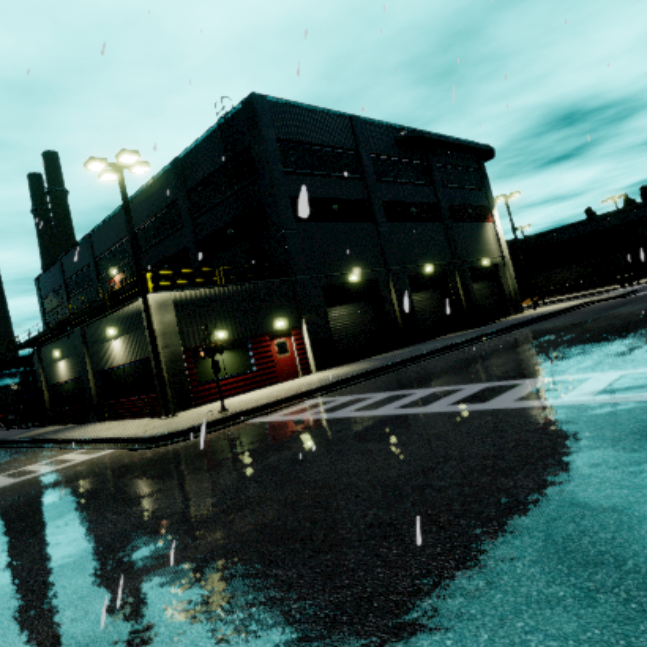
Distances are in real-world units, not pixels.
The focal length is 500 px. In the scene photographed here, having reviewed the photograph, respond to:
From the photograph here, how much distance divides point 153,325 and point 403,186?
21.3 metres

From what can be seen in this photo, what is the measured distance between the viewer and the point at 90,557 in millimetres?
5991

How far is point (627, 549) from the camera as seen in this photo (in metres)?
3.90

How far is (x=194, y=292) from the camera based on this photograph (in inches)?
844

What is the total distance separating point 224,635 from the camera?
377 cm

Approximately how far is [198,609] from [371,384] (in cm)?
1381

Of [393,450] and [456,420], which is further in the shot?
[456,420]

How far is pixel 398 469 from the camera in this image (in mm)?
7033

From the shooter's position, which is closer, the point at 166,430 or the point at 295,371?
the point at 166,430

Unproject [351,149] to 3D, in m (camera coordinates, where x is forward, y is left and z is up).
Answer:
(31.14, -1.62, 10.89)

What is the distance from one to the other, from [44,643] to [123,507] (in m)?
3.99

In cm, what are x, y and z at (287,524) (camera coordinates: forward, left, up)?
(578, 42, -225)

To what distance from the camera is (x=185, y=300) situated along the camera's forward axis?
2104 cm

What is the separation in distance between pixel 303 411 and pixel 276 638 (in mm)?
11121

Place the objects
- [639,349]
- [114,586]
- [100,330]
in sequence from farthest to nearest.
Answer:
[100,330]
[639,349]
[114,586]

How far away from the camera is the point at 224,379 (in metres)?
21.8

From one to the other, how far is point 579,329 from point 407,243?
14199 millimetres

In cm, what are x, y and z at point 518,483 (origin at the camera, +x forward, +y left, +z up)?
(563, -204, -169)

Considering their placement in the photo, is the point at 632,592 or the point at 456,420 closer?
the point at 632,592

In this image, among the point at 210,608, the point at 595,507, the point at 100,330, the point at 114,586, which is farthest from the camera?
the point at 100,330

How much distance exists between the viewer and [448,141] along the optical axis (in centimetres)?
3743

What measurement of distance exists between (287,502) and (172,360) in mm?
14529

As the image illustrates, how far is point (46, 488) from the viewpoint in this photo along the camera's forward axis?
11111 millimetres
